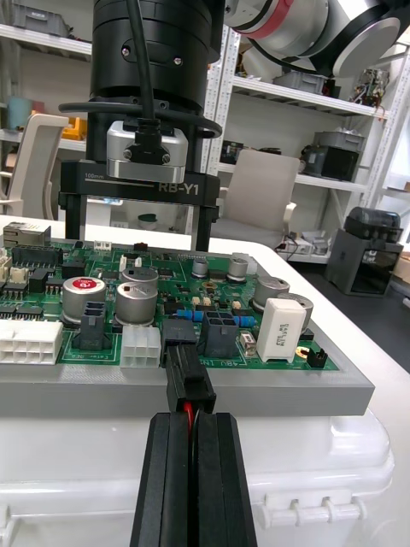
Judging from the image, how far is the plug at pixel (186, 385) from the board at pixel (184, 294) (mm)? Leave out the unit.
85
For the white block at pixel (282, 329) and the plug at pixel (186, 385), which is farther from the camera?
white block
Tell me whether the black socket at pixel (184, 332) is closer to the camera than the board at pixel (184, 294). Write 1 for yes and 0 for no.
1
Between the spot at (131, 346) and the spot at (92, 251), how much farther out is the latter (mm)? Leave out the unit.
115
